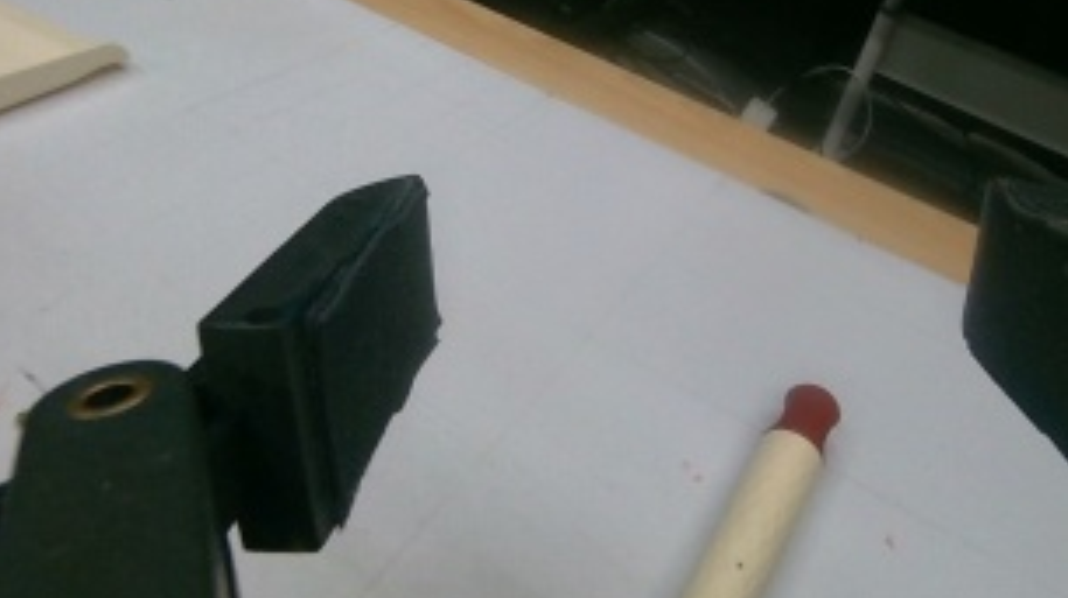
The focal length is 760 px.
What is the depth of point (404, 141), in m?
0.40
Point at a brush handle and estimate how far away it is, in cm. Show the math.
Position in the image: (761, 505)
Edge pixels: (733, 495), (793, 525)
Size in the image = √((793 − 733)² + (525 − 495)²) = 67 px
Actual size ≈ 2.1 cm
Distance from the camera = focal length × actual size / size in the image = 760 × 2.1 / 67 = 23.8 cm
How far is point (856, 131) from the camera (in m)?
1.73
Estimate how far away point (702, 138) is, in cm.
49.0
